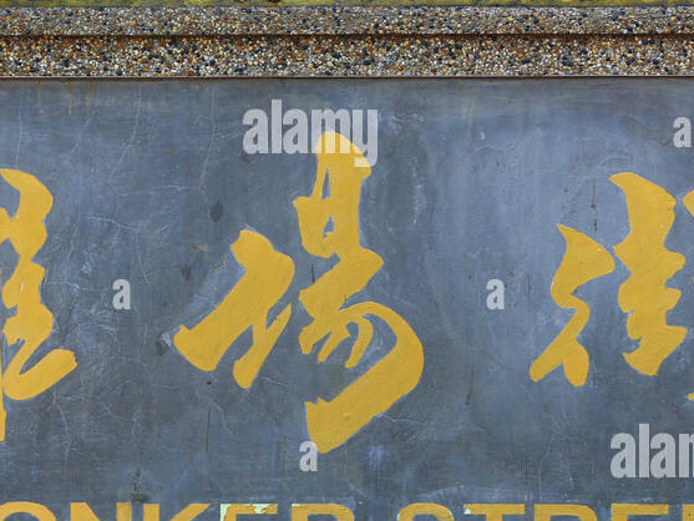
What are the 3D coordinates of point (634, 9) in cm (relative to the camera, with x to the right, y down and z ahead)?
(85, -74, 364)

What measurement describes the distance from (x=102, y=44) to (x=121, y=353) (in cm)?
93

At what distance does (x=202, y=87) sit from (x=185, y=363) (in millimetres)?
829

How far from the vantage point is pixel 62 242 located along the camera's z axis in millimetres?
3692

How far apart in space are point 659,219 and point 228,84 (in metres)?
1.35

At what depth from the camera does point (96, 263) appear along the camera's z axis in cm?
370

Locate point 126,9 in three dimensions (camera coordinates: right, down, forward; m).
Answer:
(-0.65, -0.74, 3.60)

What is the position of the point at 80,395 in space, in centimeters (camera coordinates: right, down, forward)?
(-80, 41, 372)

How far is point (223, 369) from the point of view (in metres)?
3.73

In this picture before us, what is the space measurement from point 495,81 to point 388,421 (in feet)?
3.51

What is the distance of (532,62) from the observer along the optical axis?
3.67 m

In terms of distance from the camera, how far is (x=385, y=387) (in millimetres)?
3747

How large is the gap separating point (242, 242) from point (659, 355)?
1297 mm

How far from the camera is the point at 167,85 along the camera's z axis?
144 inches

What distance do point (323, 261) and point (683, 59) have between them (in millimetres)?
1229

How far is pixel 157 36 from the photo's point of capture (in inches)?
143

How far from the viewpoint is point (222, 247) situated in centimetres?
370

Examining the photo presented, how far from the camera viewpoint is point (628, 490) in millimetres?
3784
